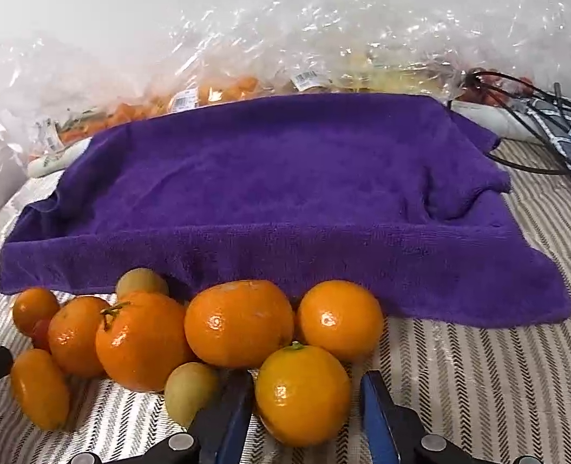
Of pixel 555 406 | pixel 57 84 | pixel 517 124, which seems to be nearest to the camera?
pixel 555 406

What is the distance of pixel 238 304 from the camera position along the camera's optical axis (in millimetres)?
118

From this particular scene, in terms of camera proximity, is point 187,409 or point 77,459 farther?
point 187,409

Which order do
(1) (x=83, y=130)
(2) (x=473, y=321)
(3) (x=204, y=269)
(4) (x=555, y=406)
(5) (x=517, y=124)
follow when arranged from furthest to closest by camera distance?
(1) (x=83, y=130), (5) (x=517, y=124), (3) (x=204, y=269), (2) (x=473, y=321), (4) (x=555, y=406)

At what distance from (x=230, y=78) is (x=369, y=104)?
204 mm

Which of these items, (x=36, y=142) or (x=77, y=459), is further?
(x=36, y=142)

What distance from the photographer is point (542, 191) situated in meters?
0.203

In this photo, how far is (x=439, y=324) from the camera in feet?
0.437

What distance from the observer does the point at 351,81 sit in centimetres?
30.8

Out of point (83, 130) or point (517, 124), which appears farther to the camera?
point (83, 130)

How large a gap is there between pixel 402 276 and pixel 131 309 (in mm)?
111

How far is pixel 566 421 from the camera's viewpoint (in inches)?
3.24

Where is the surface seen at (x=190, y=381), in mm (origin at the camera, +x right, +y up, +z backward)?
(-35, -53, -109)

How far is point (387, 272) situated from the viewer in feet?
0.438

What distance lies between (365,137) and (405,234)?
0.171 m

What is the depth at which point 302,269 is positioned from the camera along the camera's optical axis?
14.3 cm

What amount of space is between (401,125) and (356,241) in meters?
0.182

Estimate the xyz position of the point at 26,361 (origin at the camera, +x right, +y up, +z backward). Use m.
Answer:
(-0.128, -0.054, -0.117)

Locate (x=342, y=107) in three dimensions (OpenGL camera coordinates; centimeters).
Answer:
(5.0, 11.6, -29.0)

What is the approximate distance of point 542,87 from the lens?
351 millimetres

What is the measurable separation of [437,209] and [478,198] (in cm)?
3.1

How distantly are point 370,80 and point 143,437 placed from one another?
33.4 centimetres

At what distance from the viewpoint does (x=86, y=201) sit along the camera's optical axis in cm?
26.8
